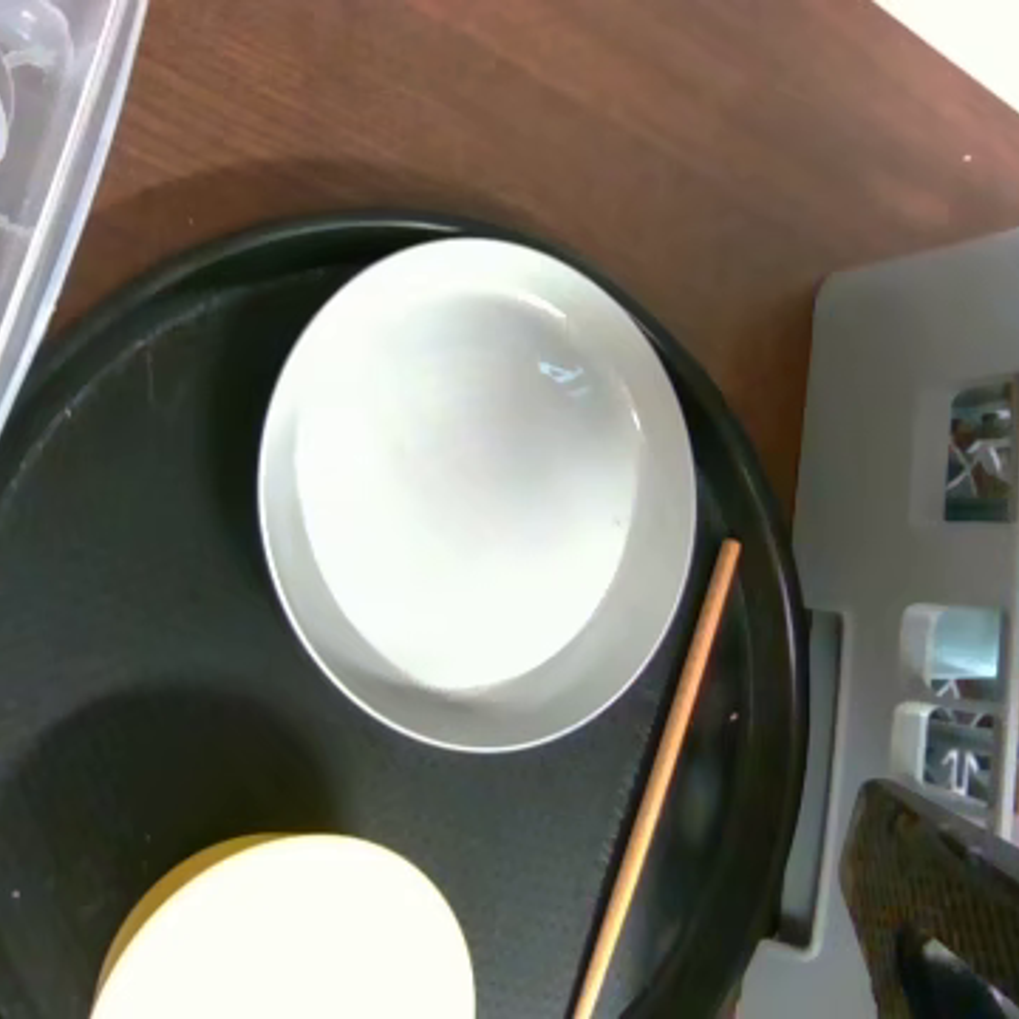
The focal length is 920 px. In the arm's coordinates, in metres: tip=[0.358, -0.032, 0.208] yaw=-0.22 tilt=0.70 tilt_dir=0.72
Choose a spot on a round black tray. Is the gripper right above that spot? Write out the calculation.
Round black tray: at (117, 723)
Where the gripper would land: (97, 672)
Error right in the picture: about 0.007 m
Error up in the picture: about -0.016 m
Picture right, in the arm's axes = (cos(yaw), sin(yaw)) = (cos(-0.22), sin(-0.22)) = (0.976, -0.218)
Picture up, in the arm's axes = (-sin(yaw), cos(yaw)) = (0.218, 0.976)
Move = error right * picture right + error up * picture up = 0.007 * (0.976, -0.218) + (-0.016) * (0.218, 0.976) = (0.003, -0.017) m
New position = tip + move = (0.358, -0.032) + (0.003, -0.017) = (0.361, -0.049) m
Distance to move = sqrt(0.003^2 + (-0.017)^2) = 0.017 m
Lined up (within 0.02 m)? 0.017 < 0.02, so yes
